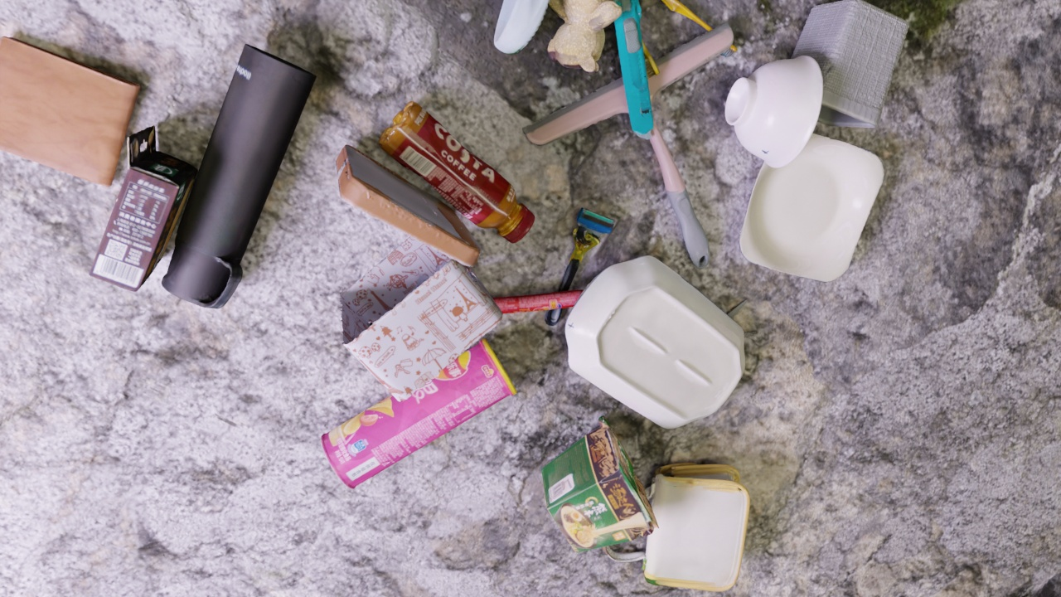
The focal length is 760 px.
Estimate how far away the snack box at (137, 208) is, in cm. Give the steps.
Opposite edges: (155, 126), (111, 283)
Physical span across the line of sight ≈ 14.8 cm
Apparent span = √((155 - 111)² + (283 - 126)²) = 163 px
Depth = focal length · physical span / apparent span = 760 · 14.8 / 163 = 69.0 cm
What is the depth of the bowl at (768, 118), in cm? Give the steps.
Opposite edges: (775, 61), (775, 168)
Physical span across the line of sight ≈ 11.4 cm
Apparent span = 168 - 61 = 107 px
Depth = focal length · physical span / apparent span = 760 · 11.4 / 107 = 81.0 cm
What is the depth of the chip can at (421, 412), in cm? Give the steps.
Opposite edges: (330, 465), (501, 365)
Physical span across the line of sight ≈ 21.8 cm
Apparent span = √((501 - 330)² + (465 - 365)²) = 198 px
Depth = focal length · physical span / apparent span = 760 · 21.8 / 198 = 83.7 cm
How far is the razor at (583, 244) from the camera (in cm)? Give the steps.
Opposite edges: (596, 213), (552, 326)
Physical span across the line of sight ≈ 13.7 cm
Apparent span = √((596 - 552)² + (326 - 213)²) = 121 px
Depth = focal length · physical span / apparent span = 760 · 13.7 / 121 = 86.0 cm
